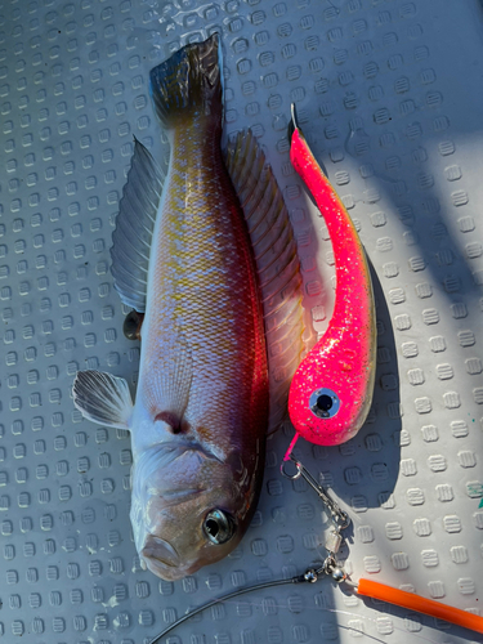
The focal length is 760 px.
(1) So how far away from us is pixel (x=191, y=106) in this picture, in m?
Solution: Somewhere near 0.458 m.
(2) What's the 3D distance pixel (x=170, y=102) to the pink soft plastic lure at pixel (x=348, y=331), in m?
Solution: They're about 0.181 m apart.
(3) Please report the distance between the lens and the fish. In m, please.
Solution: Its depth is about 0.410 m.
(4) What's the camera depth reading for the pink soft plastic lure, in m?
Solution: It's roughly 0.402 m from the lens.
